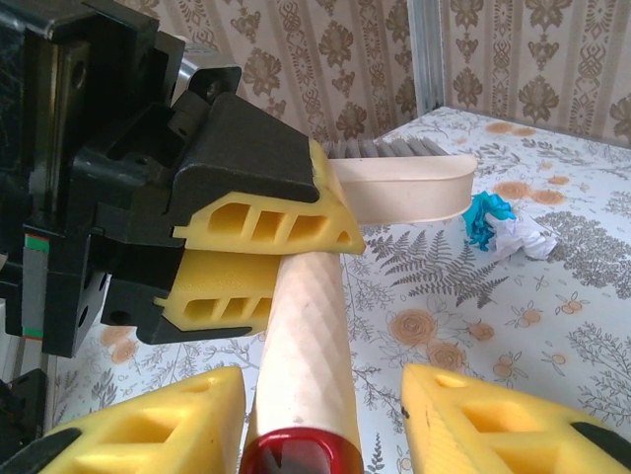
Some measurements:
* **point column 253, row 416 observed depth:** 78 millimeters
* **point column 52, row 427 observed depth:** 353 millimeters
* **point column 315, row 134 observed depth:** 706 millimeters
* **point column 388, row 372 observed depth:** 316 millimeters
